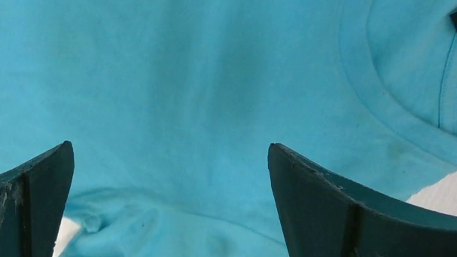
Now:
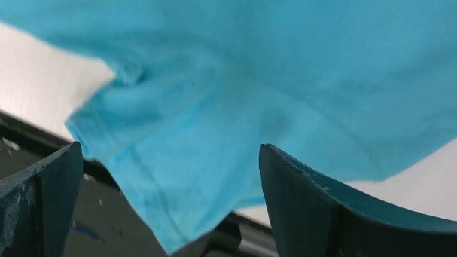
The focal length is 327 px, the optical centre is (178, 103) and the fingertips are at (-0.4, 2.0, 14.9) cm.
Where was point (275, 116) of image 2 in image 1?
[217, 239]
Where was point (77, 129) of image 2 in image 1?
out of view
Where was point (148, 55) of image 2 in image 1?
[103, 207]
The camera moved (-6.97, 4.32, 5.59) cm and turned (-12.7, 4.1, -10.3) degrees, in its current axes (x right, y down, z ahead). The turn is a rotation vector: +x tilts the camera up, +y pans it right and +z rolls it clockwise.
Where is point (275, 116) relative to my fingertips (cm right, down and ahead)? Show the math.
In image 1: (217, 239)
Lens distortion: small
Without the rotation = (217, 239) rotated by (12.7, -4.1, 10.3) degrees = (175, 162)
Parallax in x = 175 - 275 = -100 px
Pixels from centre = 175 - 178 = -3 px
Depth = (focal length * move right - pixels from centre * move ahead) / parallax = (327 * (-6.97) - (-3) * 5.59) / (-100) = (-2279.19 - (-16.77)) / (-100) = -2262.42 / (-100) = 22.6 cm
Right of the camera = (x - centre x) * depth / focal length = (275 - 178) * 22.6 / 327 = 6.7 cm
Down from the camera = (y - centre y) * depth / focal length = (116 - 103) * 22.6 / 327 = 0.9 cm
Offset = (right, down, depth) - fingertips = (6.7, 0.9, 22.6) - (-0.4, 2.0, 14.9) = (7.1, -1.1, 7.7) cm
Would the fingertips close on that exact spot? no
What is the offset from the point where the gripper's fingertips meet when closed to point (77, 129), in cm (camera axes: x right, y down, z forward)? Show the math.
In image 1: out of view, so can't triangulate
Depth: about 23.7 cm
Right of the camera = (x - centre x) * depth / focal length = (77 - 178) * 23.7 / 327 = -7.3 cm
Down from the camera = (y - centre y) * depth / focal length = (129 - 103) * 23.7 / 327 = 1.9 cm
Offset = (right, down, depth) - fingertips = (-7.3, 1.9, 23.7) - (-0.4, 2.0, 14.9) = (-6.9, -0.1, 8.8) cm
Would the fingertips close on that exact spot? no
